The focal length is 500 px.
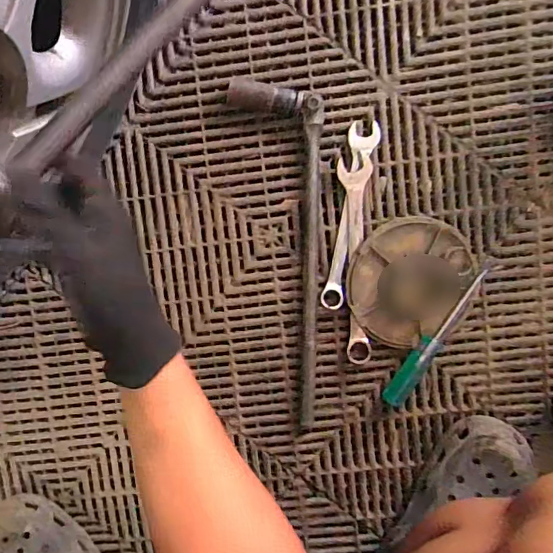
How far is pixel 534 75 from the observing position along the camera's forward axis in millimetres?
557

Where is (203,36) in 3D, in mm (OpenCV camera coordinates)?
(-81, -258, 542)

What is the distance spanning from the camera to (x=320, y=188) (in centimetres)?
56.2

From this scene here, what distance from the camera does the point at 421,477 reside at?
1.922 feet

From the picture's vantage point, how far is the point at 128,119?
1.790 feet

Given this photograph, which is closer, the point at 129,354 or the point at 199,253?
the point at 129,354

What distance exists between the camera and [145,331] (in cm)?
31.2

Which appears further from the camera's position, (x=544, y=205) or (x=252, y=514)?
(x=544, y=205)

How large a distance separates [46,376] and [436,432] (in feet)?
1.507

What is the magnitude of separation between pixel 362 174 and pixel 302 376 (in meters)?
0.231

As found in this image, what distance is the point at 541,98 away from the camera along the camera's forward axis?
55.9cm

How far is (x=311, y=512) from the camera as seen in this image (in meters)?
0.590

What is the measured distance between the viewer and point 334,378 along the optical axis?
22.86 inches

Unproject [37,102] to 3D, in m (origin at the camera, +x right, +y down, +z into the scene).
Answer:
(-0.173, -0.125, 0.347)

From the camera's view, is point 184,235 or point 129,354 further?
point 184,235

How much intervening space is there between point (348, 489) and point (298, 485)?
0.059 metres

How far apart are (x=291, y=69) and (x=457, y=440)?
17.33 inches

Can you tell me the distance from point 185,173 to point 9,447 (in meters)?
0.387

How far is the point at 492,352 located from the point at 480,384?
0.039 meters

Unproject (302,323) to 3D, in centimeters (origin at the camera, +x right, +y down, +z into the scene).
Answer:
(2.6, 5.4, 56.3)

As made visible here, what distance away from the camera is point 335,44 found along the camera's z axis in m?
0.553
